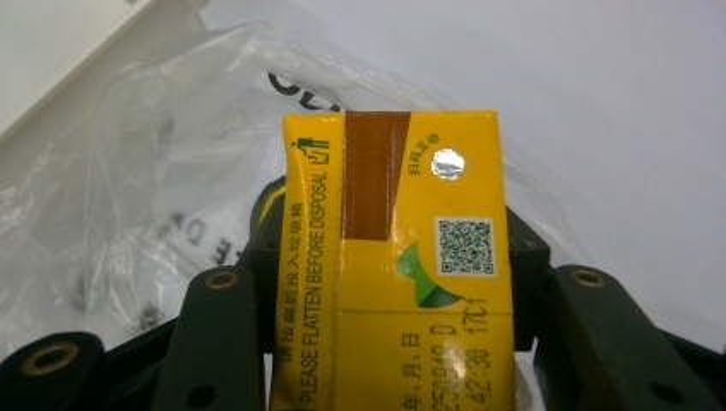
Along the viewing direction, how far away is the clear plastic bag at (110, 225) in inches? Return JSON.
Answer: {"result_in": 8.4}
